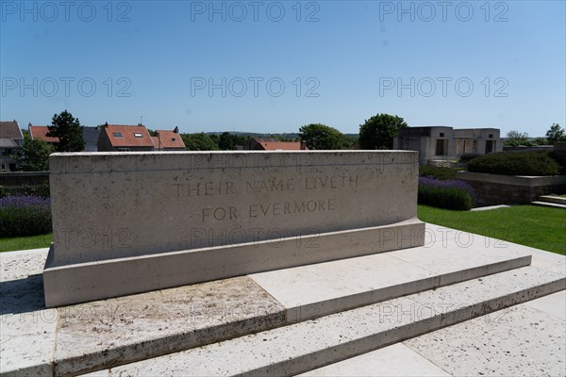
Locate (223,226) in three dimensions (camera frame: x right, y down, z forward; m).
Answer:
(-0.72, 0.46, 4.58)

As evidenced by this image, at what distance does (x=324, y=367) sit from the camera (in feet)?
11.2

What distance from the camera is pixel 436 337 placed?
3.99 meters

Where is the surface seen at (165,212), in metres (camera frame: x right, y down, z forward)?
(-1.31, 0.27, 4.27)

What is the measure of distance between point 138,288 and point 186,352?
45.7 inches

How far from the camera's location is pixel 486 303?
4496 mm

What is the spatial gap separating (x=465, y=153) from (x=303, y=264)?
31.4 m

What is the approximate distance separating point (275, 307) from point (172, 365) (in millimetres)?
1097

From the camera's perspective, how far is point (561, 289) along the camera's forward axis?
5398 mm

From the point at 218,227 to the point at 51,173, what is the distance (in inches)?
71.4

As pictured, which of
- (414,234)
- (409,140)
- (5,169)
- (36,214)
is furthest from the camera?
(5,169)

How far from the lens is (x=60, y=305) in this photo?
3789mm

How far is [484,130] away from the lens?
31.8 metres

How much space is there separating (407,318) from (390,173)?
2.41 meters

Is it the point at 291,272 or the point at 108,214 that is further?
the point at 291,272

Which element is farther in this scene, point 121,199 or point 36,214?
point 36,214

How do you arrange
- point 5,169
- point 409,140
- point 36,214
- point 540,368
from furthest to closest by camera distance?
point 5,169 → point 409,140 → point 36,214 → point 540,368

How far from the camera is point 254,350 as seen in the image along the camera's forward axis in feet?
11.0

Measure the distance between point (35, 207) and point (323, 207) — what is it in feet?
23.0

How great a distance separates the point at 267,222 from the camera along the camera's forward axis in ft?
16.0

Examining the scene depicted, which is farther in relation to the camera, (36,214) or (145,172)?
(36,214)

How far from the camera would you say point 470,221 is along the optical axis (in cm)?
967

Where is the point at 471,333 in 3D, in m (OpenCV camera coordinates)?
(2.02, 1.55, 4.09)
